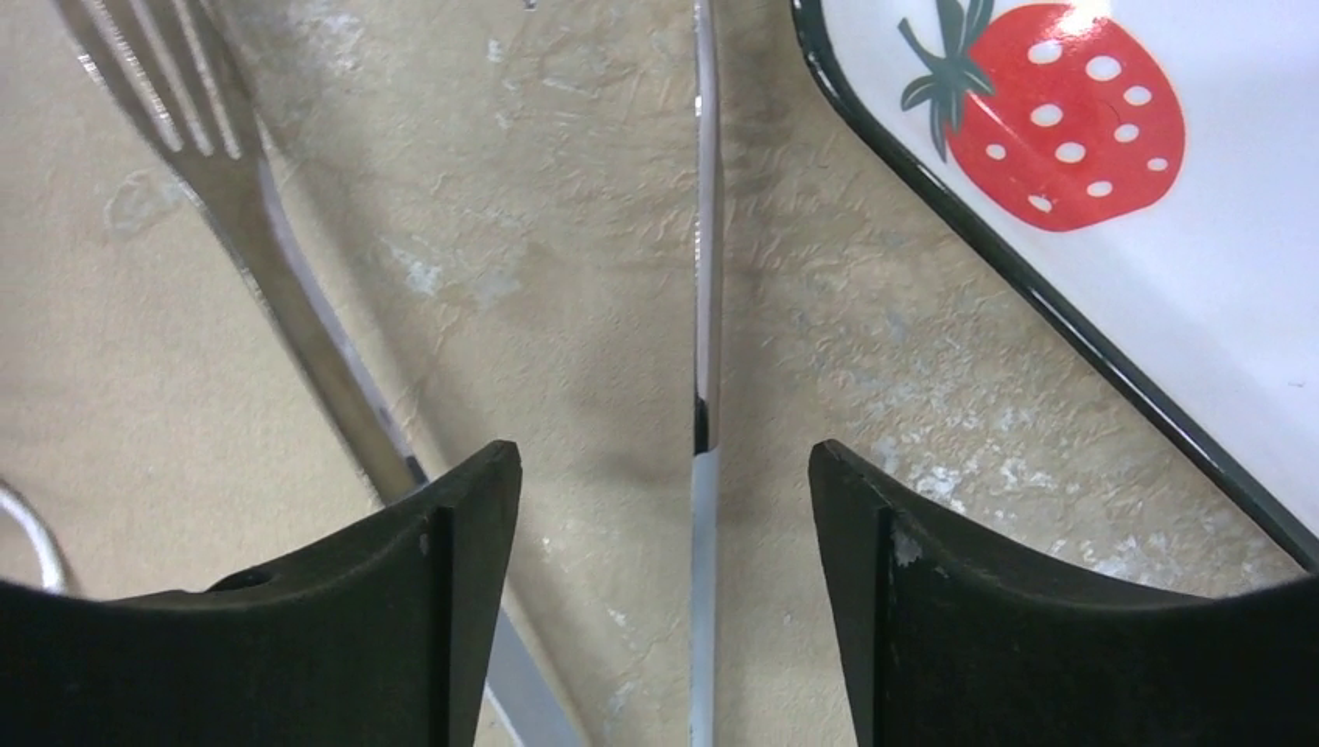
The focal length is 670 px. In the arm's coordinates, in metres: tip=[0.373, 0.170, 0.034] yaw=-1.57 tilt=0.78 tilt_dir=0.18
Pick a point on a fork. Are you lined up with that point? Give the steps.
Fork: pixel (157, 55)
Where the gripper would land if lowered straight down: (680, 435)
Offset right in the image ≈ -0.133 m
Offset up in the image ≈ 0.096 m
Image right, in the arm's axes = (cos(yaw), sin(yaw)) = (cos(-1.57), sin(-1.57)) = (0.001, -1.000)
Image up, in the arm's axes = (-sin(yaw), cos(yaw)) = (1.000, 0.001)
Move = offset right × image right + offset up × image up = -0.133 × (0.001, -1.000) + 0.096 × (1.000, 0.001) = (0.096, 0.133) m
Target = tip + move = (0.373, 0.170) + (0.096, 0.133) = (0.469, 0.303) m
Length of the move = √(0.096² + 0.133²) = 0.164 m
Lined up (within 0.02 m)? 0.164 ≥ 0.02, so no
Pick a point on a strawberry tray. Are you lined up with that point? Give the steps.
Strawberry tray: pixel (1092, 125)
Where the gripper would land if lowered straight down: (680, 435)
Offset right in the image ≈ 0.089 m
Offset up in the image ≈ 0.070 m
Image right, in the arm's axes = (cos(yaw), sin(yaw)) = (cos(-1.57), sin(-1.57)) = (0.001, -1.000)
Image up, in the arm's axes = (-sin(yaw), cos(yaw)) = (1.000, 0.001)
Move = offset right × image right + offset up × image up = 0.089 × (0.001, -1.000) + 0.070 × (1.000, 0.001) = (0.070, -0.089) m
Target = tip + move = (0.373, 0.170) + (0.070, -0.089) = (0.443, 0.081) m
Length of the move = √(0.070² + (-0.089)²) = 0.113 m
Lined up (within 0.02 m)? 0.113 ≥ 0.02, so no
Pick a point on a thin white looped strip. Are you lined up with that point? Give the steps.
Thin white looped strip: pixel (56, 575)
Where the gripper would land if lowered straight down: (680, 435)
Offset right in the image ≈ -0.193 m
Offset up in the image ≈ -0.050 m
Image right, in the arm's axes = (cos(yaw), sin(yaw)) = (cos(-1.57), sin(-1.57)) = (0.001, -1.000)
Image up, in the arm's axes = (-sin(yaw), cos(yaw)) = (1.000, 0.001)
Move = offset right × image right + offset up × image up = -0.193 × (0.001, -1.000) + (-0.050) × (1.000, 0.001) = (-0.050, 0.193) m
Target = tip + move = (0.373, 0.170) + (-0.050, 0.193) = (0.323, 0.363) m
Length of the move = √((-0.050)² + 0.193²) = 0.199 m
Lined up (within 0.02 m)? 0.199 ≥ 0.02, so no
